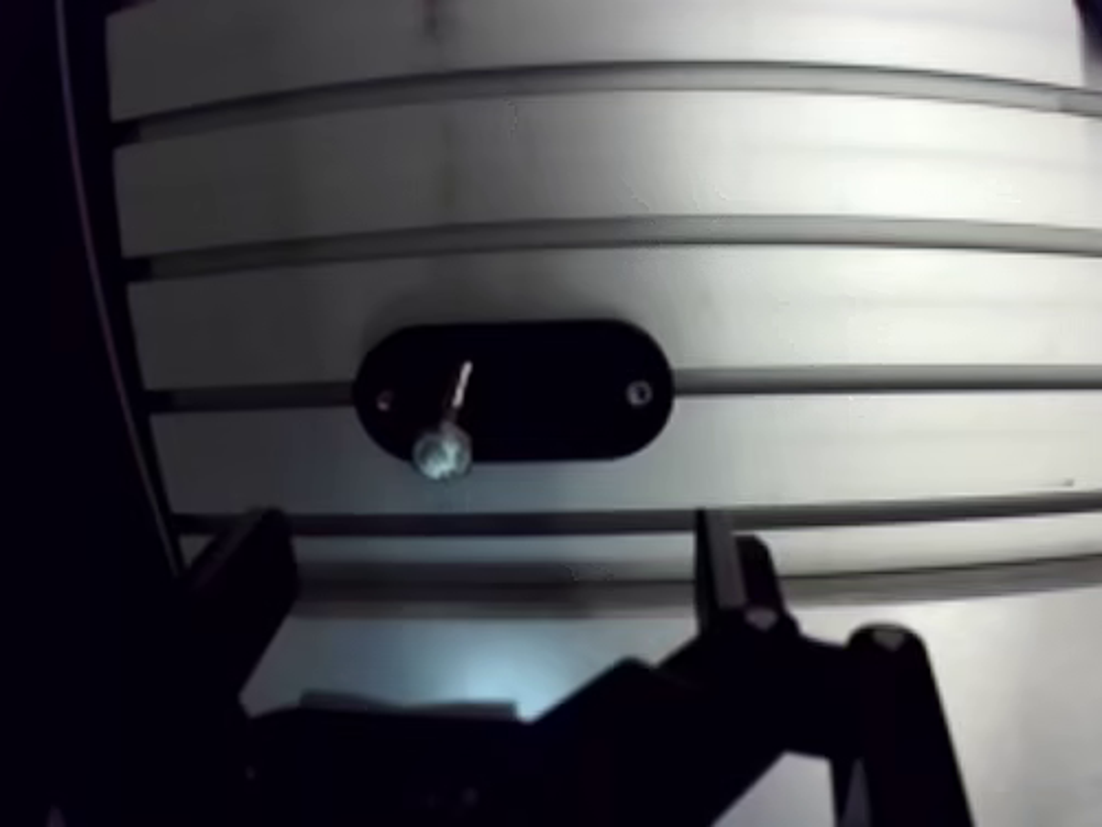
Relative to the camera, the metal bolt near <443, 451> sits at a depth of 9 in.
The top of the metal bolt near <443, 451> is 2 in above the table.
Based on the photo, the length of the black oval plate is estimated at 4 in.
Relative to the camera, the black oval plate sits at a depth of 10 in.
